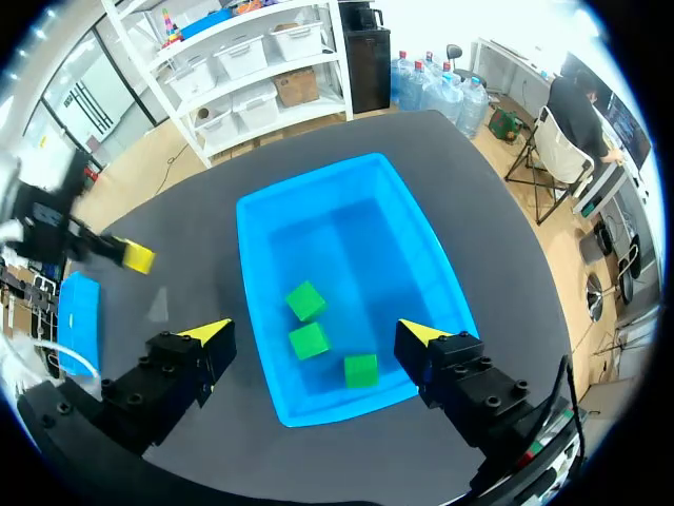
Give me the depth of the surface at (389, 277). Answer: 23.6 cm
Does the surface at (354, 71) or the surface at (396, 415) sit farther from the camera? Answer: the surface at (354, 71)
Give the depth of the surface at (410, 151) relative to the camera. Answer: 31.4 cm
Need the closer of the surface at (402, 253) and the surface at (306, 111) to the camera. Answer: the surface at (402, 253)
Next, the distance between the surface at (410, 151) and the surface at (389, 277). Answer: 21.3 cm
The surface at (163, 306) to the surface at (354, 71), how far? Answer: 159.3 cm
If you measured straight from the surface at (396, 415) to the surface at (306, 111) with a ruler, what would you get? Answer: 162.4 cm
